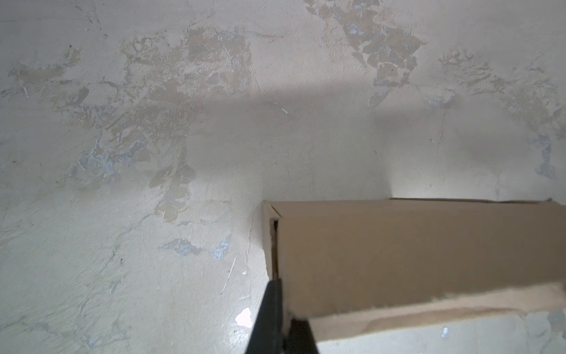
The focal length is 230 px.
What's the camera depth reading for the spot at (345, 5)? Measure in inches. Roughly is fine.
11
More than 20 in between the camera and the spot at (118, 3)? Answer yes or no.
No
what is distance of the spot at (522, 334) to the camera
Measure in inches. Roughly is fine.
11
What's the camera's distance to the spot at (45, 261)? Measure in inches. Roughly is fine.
9
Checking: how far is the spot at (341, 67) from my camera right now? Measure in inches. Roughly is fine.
11
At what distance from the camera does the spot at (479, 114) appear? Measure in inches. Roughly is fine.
12
